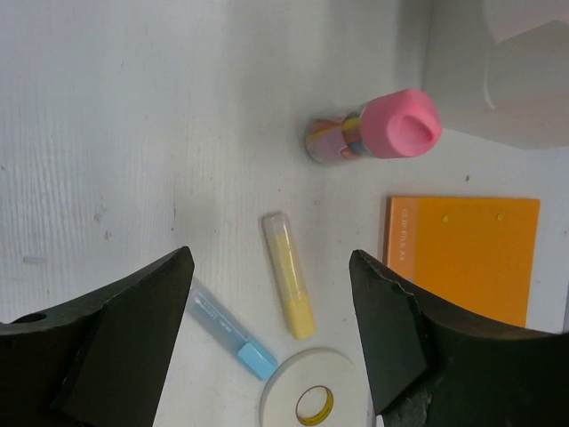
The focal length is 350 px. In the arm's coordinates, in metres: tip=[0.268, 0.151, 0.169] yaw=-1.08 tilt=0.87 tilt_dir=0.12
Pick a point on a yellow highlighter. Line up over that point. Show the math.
Yellow highlighter: at (289, 277)
Spot straight below the gripper: (203, 222)
Gap right in the picture ≈ 0.073 m
Gap up in the picture ≈ -0.050 m
Picture right, in the arm's axes = (cos(yaw), sin(yaw)) = (cos(-1.08), sin(-1.08)) = (0.471, -0.882)
Picture up, in the arm's axes = (-sin(yaw), cos(yaw)) = (0.882, 0.471)
Move = gap right · picture right + gap up · picture up = 0.073 · (0.471, -0.882) + (-0.050) · (0.882, 0.471) = (-0.010, -0.088) m
Target = tip + move = (0.268, 0.151) + (-0.010, -0.088) = (0.258, 0.063) m
Length of the move = √((-0.010)² + (-0.088)²) = 0.089 m
Lined up before the move (within 0.02 m)? 0.089 ≥ 0.02, so no
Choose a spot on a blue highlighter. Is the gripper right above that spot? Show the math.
Blue highlighter: at (227, 334)
Spot straight below the gripper: (203, 222)
Gap right in the picture ≈ 0.017 m
Gap up in the picture ≈ -0.096 m
Picture right, in the arm's axes = (cos(yaw), sin(yaw)) = (cos(-1.08), sin(-1.08)) = (0.471, -0.882)
Picture up, in the arm's axes = (-sin(yaw), cos(yaw)) = (0.882, 0.471)
Move = gap right · picture right + gap up · picture up = 0.017 · (0.471, -0.882) + (-0.096) · (0.882, 0.471) = (-0.077, -0.060) m
Target = tip + move = (0.268, 0.151) + (-0.077, -0.060) = (0.191, 0.091) m
Length of the move = √((-0.077)² + (-0.060)²) = 0.098 m
Lined up (within 0.02 m)? 0.098 ≥ 0.02, so no
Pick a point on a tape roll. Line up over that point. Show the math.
Tape roll: at (311, 391)
Spot straight below the gripper: (203, 222)
Gap right in the picture ≈ 0.104 m
Gap up in the picture ≈ -0.173 m
Picture right, in the arm's axes = (cos(yaw), sin(yaw)) = (cos(-1.08), sin(-1.08)) = (0.471, -0.882)
Picture up, in the arm's axes = (-sin(yaw), cos(yaw)) = (0.882, 0.471)
Move = gap right · picture right + gap up · picture up = 0.104 · (0.471, -0.882) + (-0.173) · (0.882, 0.471) = (-0.104, -0.173) m
Target = tip + move = (0.268, 0.151) + (-0.104, -0.173) = (0.164, -0.022) m
Length of the move = √((-0.104)² + (-0.173)²) = 0.202 m
Lined up before the move (within 0.02 m)? 0.202 ≥ 0.02, so no
